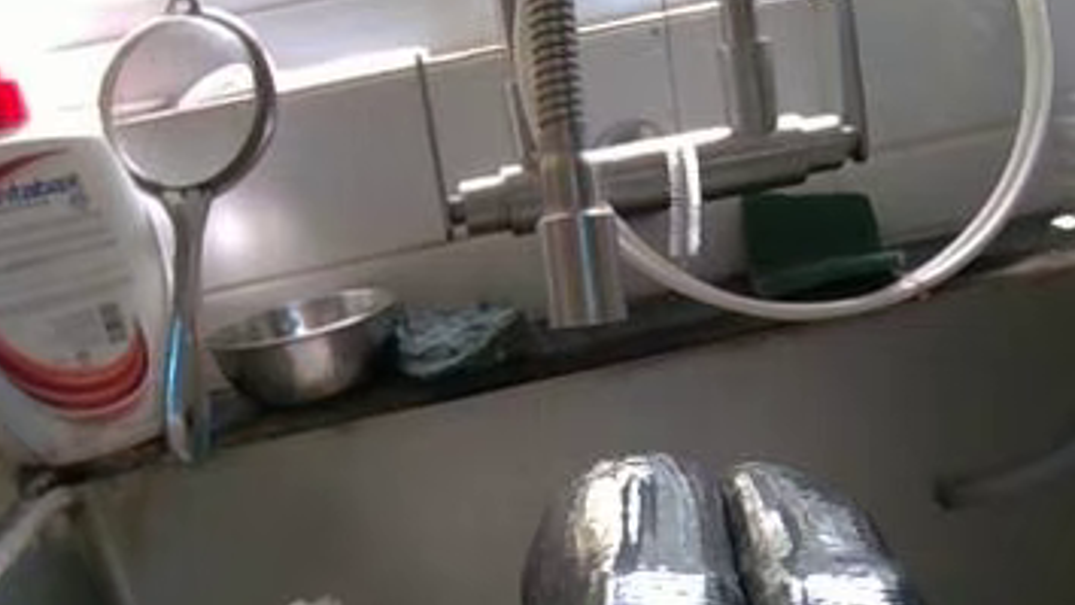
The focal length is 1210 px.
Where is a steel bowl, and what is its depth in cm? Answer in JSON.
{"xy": [305, 351], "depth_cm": 51.5}
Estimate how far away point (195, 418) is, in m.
0.517
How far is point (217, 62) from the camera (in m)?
0.527
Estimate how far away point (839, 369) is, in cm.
55.7
